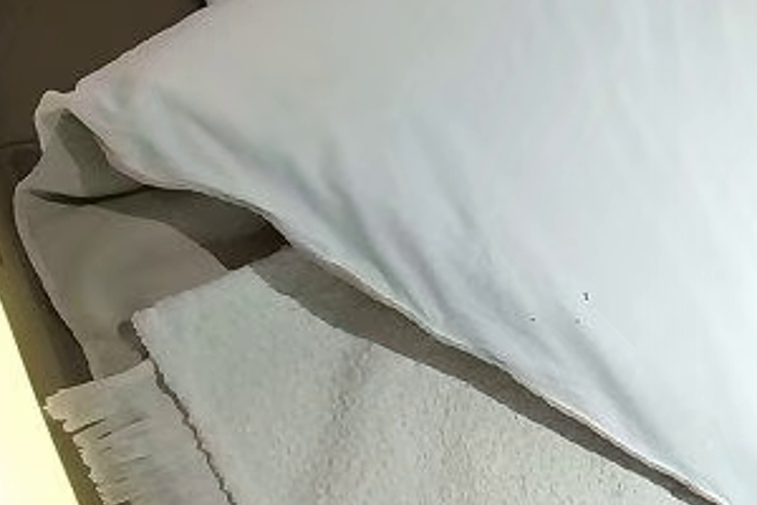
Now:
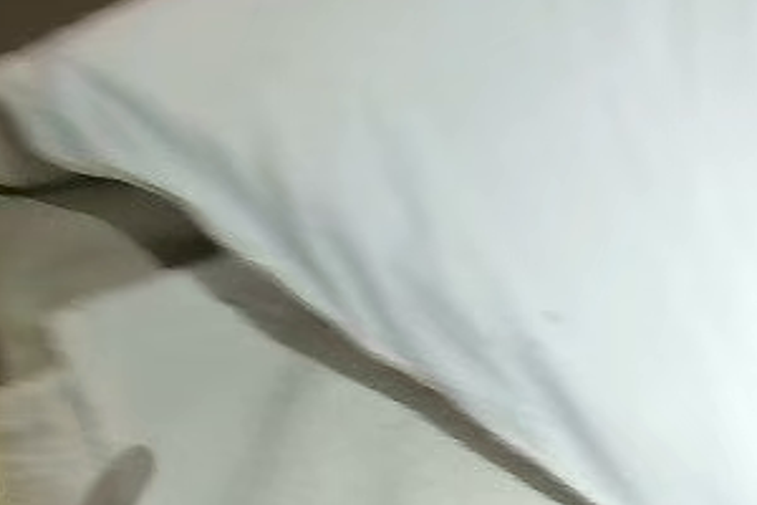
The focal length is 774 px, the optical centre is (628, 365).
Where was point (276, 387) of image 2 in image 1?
[344, 368]
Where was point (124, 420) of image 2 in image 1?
[212, 404]
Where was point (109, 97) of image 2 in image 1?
[178, 116]
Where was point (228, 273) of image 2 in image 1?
[289, 269]
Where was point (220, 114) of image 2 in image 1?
[282, 129]
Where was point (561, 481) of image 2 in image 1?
[599, 434]
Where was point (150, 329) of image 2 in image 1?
[224, 323]
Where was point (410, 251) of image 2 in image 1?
[462, 244]
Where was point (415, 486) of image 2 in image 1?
[476, 446]
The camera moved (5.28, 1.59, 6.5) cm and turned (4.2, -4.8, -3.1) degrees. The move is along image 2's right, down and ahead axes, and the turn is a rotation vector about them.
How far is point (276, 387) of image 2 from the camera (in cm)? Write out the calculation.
Same point in image 1: (344, 368)
Lens distortion: small
Corrected for the turn = (344, 368) rotated by (-4.2, 4.8, 3.1) degrees = (414, 411)
Disparity in x = 414 - 276 = 138 px
Pixels from centre = 414 - 628 = -214 px
Depth = (focal length * move right - pixels from centre * move ahead) / disparity = (774 * 5.28 - (-214) * 6.5) / 138 = (4086.72 - (-1391)) / 138 = 5477.72 / 138 = 39.7 cm
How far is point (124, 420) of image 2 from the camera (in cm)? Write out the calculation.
Same point in image 1: (212, 404)
Lens distortion: small
Corrected for the turn = (212, 404) rotated by (-4.2, 4.8, 3.1) degrees = (287, 438)
Disparity in x = 287 - 124 = 163 px
Pixels from centre = 287 - 628 = -341 px
Depth = (focal length * move right - pixels from centre * move ahead) / disparity = (774 * 5.28 - (-341) * 6.5) / 163 = (4086.72 - (-2216.5)) / 163 = 6303.22 / 163 = 38.7 cm
